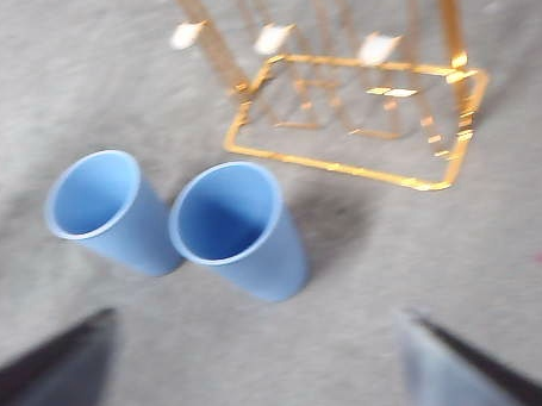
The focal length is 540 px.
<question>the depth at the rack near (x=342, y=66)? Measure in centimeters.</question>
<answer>About 54.9 cm.</answer>
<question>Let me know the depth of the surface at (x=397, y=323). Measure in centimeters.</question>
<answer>About 40.2 cm.</answer>
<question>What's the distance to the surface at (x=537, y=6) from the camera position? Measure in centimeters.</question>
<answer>About 50.1 cm.</answer>
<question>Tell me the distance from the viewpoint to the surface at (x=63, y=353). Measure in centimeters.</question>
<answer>About 10.0 cm.</answer>
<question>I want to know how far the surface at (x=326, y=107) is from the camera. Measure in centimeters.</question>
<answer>About 53.1 cm.</answer>
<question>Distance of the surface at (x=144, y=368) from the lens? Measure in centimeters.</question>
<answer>About 45.6 cm.</answer>
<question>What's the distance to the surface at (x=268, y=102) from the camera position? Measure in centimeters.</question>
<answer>About 56.3 cm.</answer>
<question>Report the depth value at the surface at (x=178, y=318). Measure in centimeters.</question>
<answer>About 47.0 cm.</answer>
